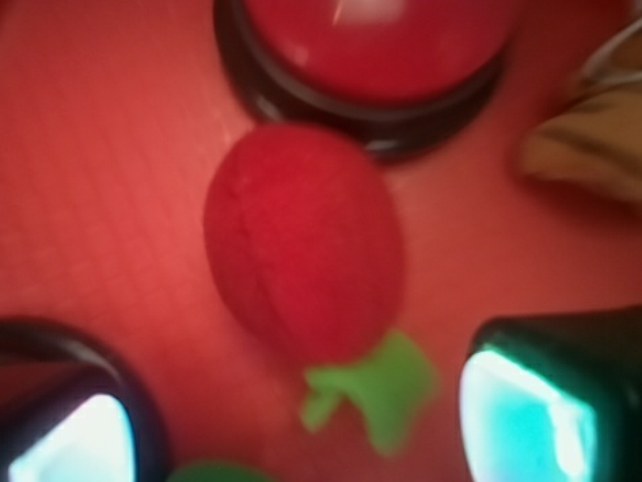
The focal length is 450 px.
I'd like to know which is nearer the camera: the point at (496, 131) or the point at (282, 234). The point at (282, 234)
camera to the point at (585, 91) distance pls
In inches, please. 4.7 inches
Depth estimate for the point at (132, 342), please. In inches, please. 4.8 inches
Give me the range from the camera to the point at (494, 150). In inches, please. 5.3 inches
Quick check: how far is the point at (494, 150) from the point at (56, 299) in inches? 5.3 inches
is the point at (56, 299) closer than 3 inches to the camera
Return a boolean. False
